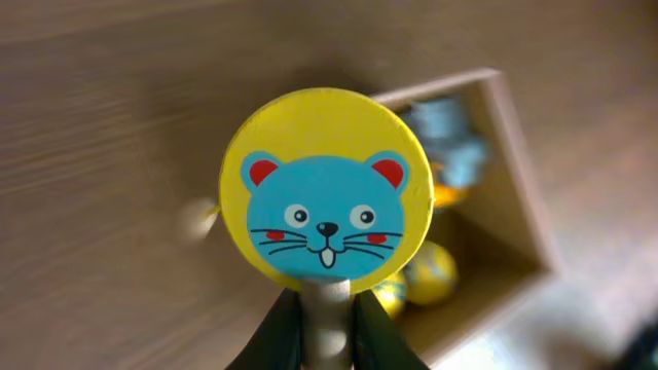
In this photo, does the round yellow disc @ [326, 185] lie less than 100 mm from the point the shot was taken from?
Yes

Determine whether the spot at [605, 161] or the spot at [95, 349] is closer to the camera.
spot at [95, 349]

depth from camera for the spot at [203, 196]
Report lengths in mm.
277

Does the camera see the spot at [438, 84] from a shorter distance than the spot at [489, 165]?
Yes

